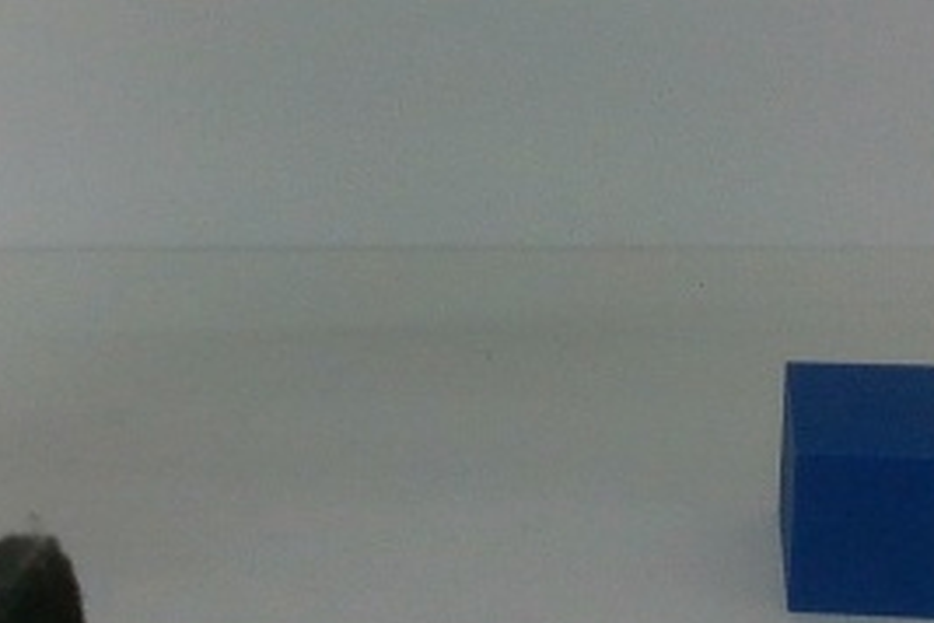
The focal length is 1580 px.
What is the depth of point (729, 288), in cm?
62.4
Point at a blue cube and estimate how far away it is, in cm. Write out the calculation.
Position in the image: (883, 449)
Opposite edges: (886, 365), (886, 614)
Apparent span = 614 - 365 = 249 px
Actual span ≈ 6.9 cm
Depth = focal length * actual span / apparent span = 1580 * 6.9 / 249 = 43.8 cm
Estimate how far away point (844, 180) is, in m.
0.645
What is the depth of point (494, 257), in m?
0.661
